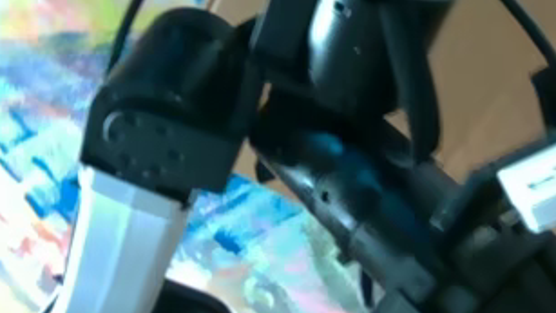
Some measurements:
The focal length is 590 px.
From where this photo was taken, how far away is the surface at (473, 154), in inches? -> Around 36.4in.
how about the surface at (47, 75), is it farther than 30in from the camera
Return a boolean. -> true
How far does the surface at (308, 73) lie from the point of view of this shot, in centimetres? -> 23.9cm from the camera.
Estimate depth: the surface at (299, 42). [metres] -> I'd say 0.233m.
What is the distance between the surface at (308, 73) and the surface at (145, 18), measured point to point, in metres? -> Best guess: 0.806m.
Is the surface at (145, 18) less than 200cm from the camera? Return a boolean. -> true
